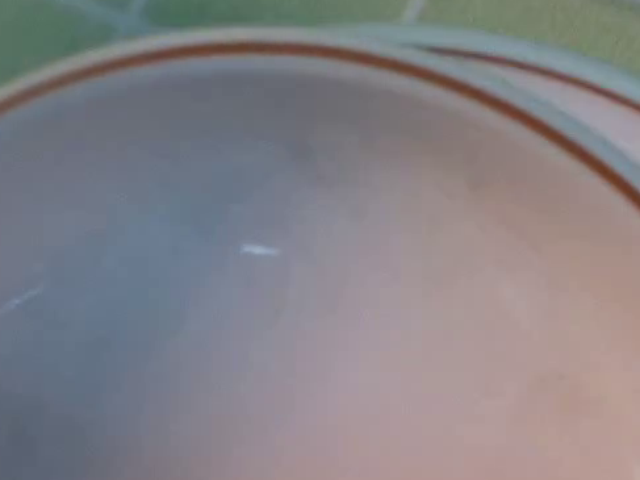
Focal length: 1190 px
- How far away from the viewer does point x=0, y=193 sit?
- Looks like 171 millimeters.
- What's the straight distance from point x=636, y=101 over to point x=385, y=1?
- Somewhere around 52 millimeters.
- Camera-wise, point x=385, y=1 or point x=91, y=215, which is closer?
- The nearer one is point x=91, y=215.
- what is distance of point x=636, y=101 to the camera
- Somewhere near 206 millimeters.
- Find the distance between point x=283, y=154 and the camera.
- Estimated at 168 millimeters.
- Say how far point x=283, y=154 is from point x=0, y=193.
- About 40 millimeters, straight-line.
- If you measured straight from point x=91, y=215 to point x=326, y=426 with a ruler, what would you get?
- Close to 46 millimeters.
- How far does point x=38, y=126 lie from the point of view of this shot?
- It's 167 millimeters away.
